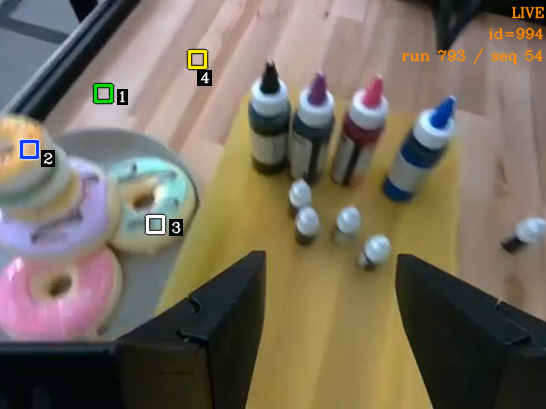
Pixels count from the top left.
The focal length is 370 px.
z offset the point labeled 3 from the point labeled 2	7.7 centimeters
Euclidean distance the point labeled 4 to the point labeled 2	25.7 centimeters
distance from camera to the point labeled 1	40.2 centimeters
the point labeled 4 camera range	43.0 centimeters
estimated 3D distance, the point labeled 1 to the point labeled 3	19.1 centimeters
